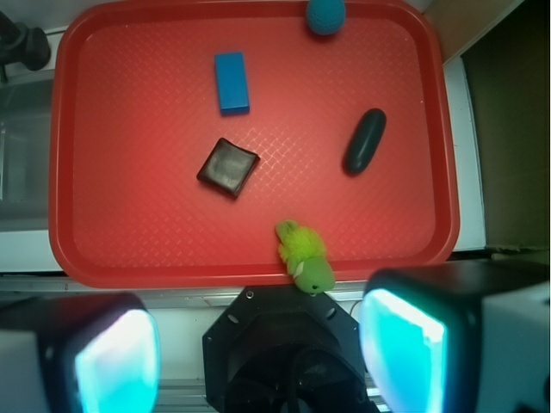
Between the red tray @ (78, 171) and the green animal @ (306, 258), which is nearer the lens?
the green animal
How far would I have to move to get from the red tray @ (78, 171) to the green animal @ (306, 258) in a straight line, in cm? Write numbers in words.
twenty-five centimetres
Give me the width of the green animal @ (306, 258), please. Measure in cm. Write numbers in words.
four centimetres
